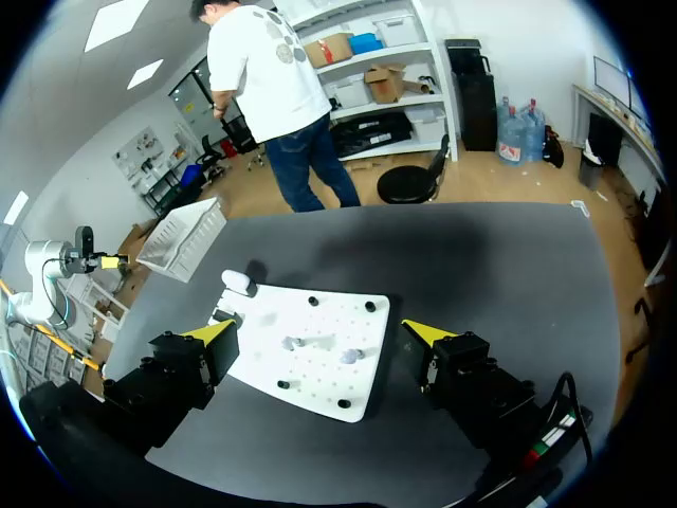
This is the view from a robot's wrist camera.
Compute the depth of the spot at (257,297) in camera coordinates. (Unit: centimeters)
That's 35.0 cm.
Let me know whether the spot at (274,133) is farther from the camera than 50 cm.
yep
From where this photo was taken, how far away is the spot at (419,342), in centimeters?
That's 8.1 cm.
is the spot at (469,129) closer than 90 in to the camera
yep
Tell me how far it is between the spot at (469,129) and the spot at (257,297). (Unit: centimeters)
~201.9 cm
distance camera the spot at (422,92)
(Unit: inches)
51.4 in from the camera.
